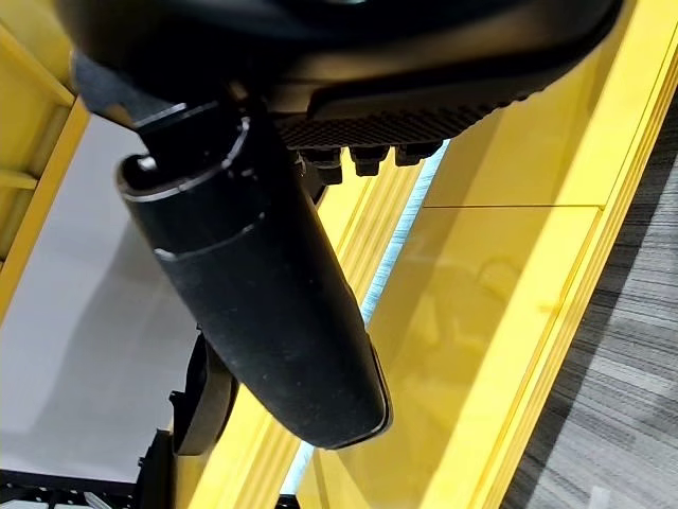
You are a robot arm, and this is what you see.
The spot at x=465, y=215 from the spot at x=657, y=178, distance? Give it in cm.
32.6 centimeters.
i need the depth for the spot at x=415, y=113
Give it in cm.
6.2 centimeters.
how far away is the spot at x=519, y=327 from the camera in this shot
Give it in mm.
478 millimeters.
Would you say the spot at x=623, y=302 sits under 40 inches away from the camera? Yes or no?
Yes.
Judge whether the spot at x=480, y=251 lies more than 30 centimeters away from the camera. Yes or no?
Yes.
